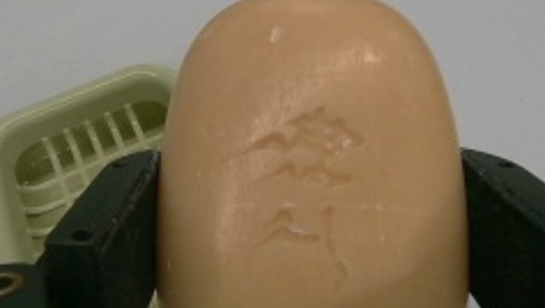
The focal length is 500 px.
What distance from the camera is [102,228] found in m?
0.068

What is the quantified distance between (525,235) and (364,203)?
2.4 centimetres

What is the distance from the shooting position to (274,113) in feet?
0.266

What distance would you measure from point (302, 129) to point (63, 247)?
0.039 meters

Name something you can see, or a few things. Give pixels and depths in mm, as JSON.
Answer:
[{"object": "soap dish", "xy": [74, 150], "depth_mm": 196}]

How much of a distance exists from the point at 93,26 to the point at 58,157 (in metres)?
0.089

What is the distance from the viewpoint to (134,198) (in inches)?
3.08

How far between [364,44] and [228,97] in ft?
0.082

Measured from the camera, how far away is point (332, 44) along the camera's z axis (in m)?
0.085

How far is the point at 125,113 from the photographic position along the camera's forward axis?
202 millimetres

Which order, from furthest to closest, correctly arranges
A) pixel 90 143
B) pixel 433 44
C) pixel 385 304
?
pixel 433 44, pixel 90 143, pixel 385 304

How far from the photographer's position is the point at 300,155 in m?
0.079

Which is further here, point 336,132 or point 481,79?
point 481,79

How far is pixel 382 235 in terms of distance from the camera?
0.077 meters

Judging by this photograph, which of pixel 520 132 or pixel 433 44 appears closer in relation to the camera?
pixel 520 132

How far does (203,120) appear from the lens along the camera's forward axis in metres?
0.084

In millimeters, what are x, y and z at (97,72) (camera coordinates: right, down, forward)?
(-84, -39, 238)

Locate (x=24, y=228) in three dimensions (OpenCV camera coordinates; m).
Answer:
(-0.087, 0.026, 0.171)
